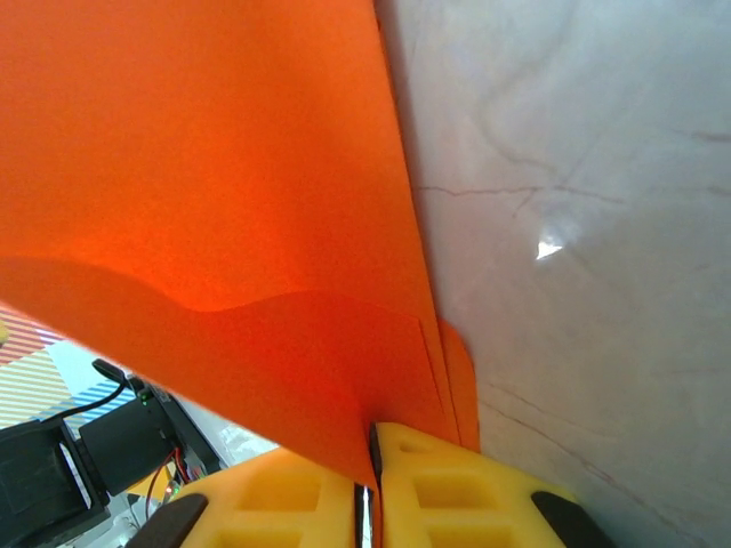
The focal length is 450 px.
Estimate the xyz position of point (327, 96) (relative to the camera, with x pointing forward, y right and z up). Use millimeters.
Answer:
(62, -5, 25)

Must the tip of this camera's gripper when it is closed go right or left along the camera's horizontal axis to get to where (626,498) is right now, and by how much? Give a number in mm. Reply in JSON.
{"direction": "right", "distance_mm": 31}

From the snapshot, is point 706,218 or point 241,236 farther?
point 241,236

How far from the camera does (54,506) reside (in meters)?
0.303

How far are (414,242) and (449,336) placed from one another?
0.015 meters

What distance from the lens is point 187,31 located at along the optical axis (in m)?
0.066

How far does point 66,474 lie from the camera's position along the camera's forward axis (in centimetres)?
32.0

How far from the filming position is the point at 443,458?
0.236 feet

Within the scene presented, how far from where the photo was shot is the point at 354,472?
68mm

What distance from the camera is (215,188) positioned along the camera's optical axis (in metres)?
0.074

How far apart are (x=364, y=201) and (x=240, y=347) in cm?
3.2

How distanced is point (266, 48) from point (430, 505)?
7.3cm

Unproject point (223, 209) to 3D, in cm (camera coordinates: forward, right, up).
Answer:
(7.4, -2.3, 1.1)

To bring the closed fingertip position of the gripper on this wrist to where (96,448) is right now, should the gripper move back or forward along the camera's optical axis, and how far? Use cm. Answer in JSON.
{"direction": "forward", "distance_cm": 24.6}

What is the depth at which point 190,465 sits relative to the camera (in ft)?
1.197

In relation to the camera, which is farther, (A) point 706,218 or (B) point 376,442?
(B) point 376,442

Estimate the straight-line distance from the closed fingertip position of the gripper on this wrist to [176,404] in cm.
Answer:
31.3

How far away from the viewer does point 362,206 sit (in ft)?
0.218

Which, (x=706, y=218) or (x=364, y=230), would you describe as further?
(x=364, y=230)

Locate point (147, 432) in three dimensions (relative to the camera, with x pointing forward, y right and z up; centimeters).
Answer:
(35.7, -17.0, -12.5)

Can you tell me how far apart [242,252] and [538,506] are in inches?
2.27

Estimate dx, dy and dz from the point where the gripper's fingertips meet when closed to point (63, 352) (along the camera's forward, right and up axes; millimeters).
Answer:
(504, -400, -68)

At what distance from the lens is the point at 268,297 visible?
0.077 meters

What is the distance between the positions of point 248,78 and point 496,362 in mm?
55

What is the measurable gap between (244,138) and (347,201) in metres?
0.019
